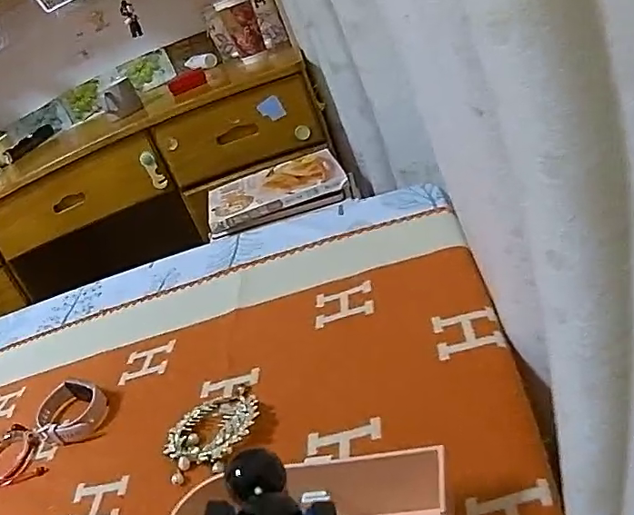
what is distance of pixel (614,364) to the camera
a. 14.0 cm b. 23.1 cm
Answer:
a. 14.0 cm
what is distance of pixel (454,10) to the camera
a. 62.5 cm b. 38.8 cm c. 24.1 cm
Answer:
c. 24.1 cm
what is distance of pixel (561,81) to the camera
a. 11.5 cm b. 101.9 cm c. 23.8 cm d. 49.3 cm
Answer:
a. 11.5 cm
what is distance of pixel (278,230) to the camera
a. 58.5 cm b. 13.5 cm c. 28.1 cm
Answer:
a. 58.5 cm
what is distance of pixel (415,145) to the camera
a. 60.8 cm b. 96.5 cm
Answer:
a. 60.8 cm
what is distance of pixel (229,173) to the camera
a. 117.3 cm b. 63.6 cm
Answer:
a. 117.3 cm
